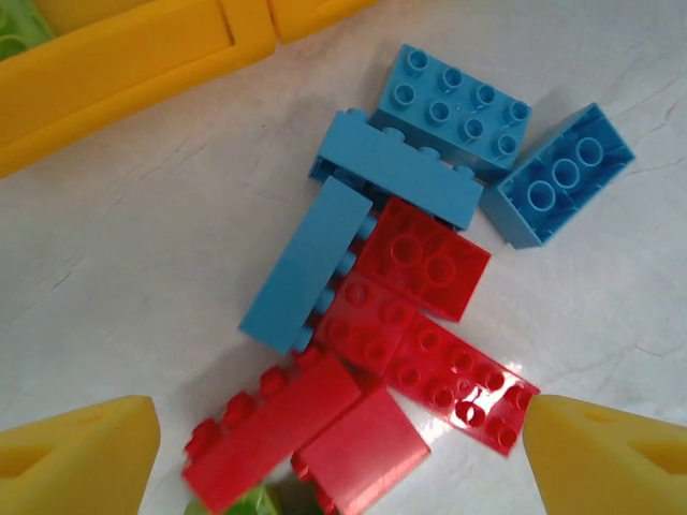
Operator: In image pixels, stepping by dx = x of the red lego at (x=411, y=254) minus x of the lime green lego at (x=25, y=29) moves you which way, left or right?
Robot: right
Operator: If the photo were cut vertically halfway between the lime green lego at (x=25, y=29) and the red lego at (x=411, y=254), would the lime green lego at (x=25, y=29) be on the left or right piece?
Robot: left
